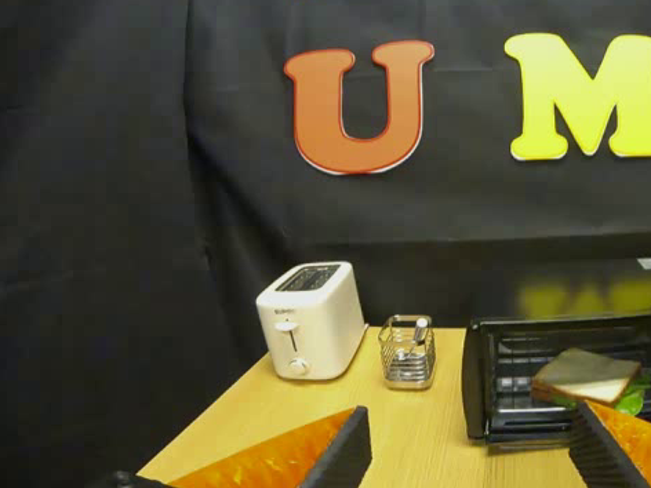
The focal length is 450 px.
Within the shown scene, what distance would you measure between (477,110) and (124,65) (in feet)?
2.278

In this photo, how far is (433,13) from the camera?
709 mm

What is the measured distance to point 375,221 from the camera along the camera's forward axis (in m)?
0.810

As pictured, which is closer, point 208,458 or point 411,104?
point 208,458

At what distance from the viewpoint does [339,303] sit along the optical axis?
25.78 inches

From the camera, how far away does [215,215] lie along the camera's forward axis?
3.099 feet

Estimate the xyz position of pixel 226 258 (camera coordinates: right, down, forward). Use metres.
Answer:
(-0.222, 0.037, 0.964)

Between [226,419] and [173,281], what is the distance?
0.406 meters

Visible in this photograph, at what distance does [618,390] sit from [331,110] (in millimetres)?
711

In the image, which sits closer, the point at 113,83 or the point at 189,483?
the point at 189,483

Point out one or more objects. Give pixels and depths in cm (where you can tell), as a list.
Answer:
- black electric oven [613, 343]
- white toaster [308, 320]: 61.0 cm
- small wire holder [410, 349]

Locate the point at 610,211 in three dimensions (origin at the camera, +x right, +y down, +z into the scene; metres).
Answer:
(0.494, -0.064, 0.651)

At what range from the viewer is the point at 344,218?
2.733 ft

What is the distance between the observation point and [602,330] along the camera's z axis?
0.341m

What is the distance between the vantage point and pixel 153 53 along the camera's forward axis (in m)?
0.779

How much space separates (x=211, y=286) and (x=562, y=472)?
78.8cm

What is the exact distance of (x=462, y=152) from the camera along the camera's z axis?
2.429ft
